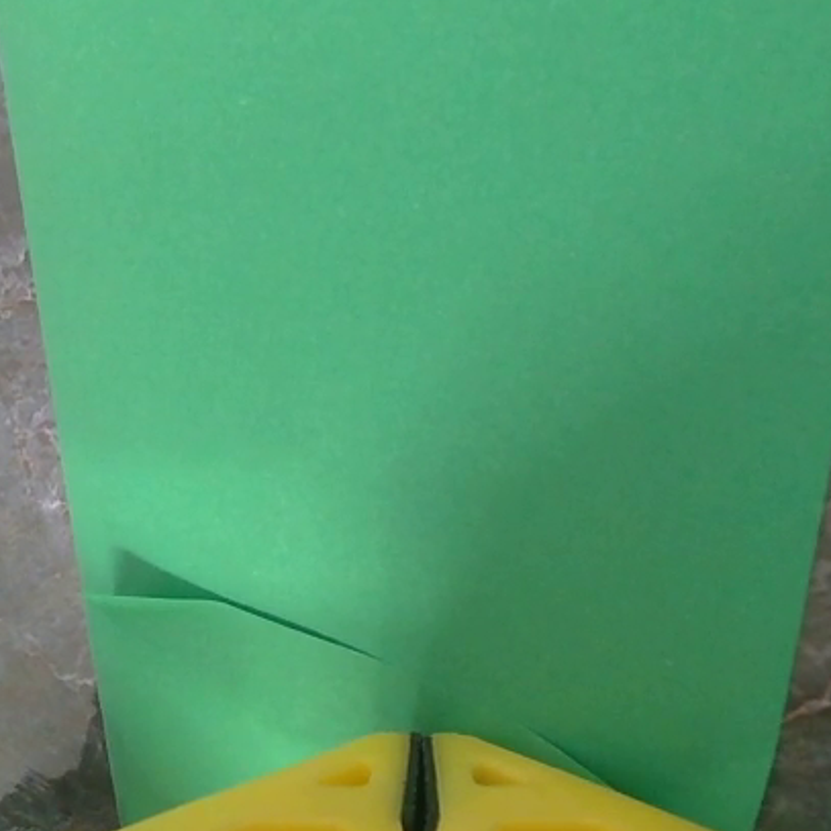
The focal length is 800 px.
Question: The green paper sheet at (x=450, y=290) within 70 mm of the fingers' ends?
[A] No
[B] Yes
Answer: B

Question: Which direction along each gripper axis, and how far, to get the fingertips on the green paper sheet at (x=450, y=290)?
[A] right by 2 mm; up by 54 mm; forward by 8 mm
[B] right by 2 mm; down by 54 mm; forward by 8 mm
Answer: A

